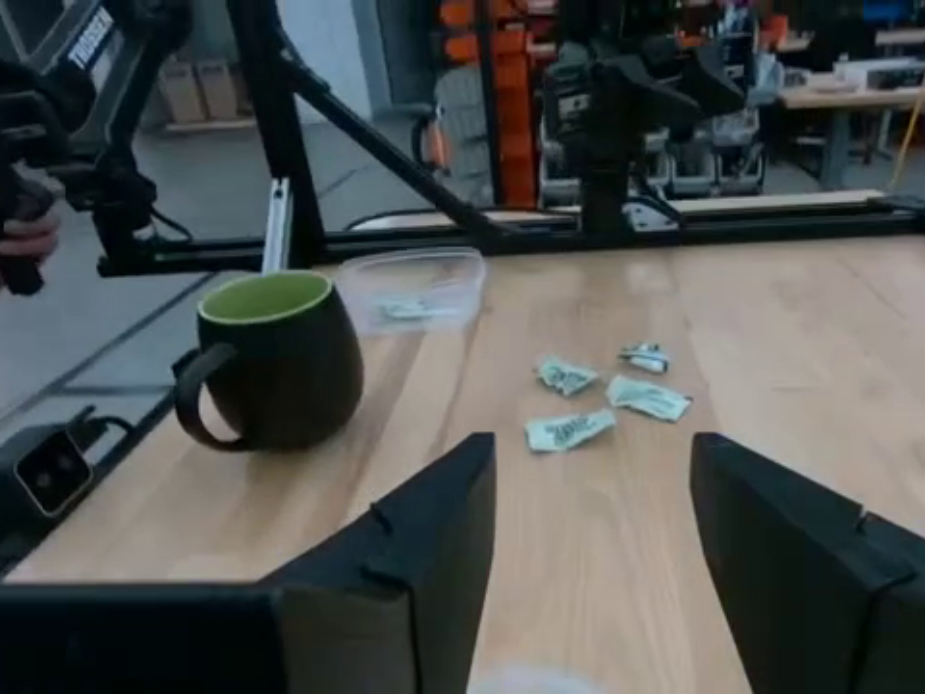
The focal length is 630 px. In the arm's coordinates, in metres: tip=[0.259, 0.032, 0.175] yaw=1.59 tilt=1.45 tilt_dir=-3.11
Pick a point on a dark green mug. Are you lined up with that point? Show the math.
Dark green mug: at (272, 363)
Spot straight below the gripper: below the image
Error right in the image ≈ -0.181 m
Error up in the image ≈ 0.249 m
Image right, in the arm's axes = (cos(yaw), sin(yaw)) = (cos(1.59), sin(1.59)) = (-0.019, 1.000)
Image up, in the arm's axes = (-sin(yaw), cos(yaw)) = (-1.000, -0.019)
Move = error right × image right + error up × image up = -0.181 × (-0.019, 1.000) + 0.249 × (-1.000, -0.019) = (-0.246, -0.186) m
Target = tip + move = (0.259, 0.032) + (-0.246, -0.186) = (0.013, -0.154) m
Distance to move = √((-0.246)² + (-0.186)²) = 0.308 m
Lined up (within 0.02 m)? 0.308 ≥ 0.02, so no
